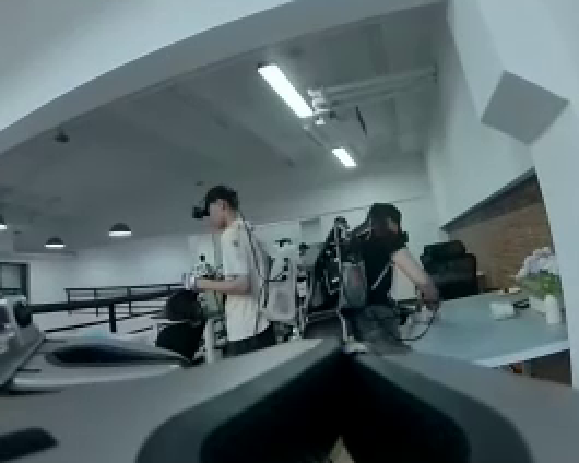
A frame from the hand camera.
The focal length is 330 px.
Question: Pixel x=77, y=57: less than 300 cm from camera? Reply YES or NO.
Answer: YES

Question: Pixel x=53, y=114: less than 80 cm from camera? Reply YES or NO.
Answer: NO

Question: Pixel x=455, y=114: less than 100 cm from camera? Reply YES or NO.
Answer: NO

Question: Pixel x=538, y=68: less than 30 cm from camera? Reply YES or NO.
Answer: NO

Question: Pixel x=529, y=306: less than 300 cm from camera? Reply YES or NO.
Answer: YES

Question: Pixel x=173, y=188: less than 1100 cm from camera? Reply YES or NO.
Answer: YES

Question: What distance is there between pixel x=77, y=57 and pixel x=140, y=3? Tell me briefly.
Answer: 46 cm or so.

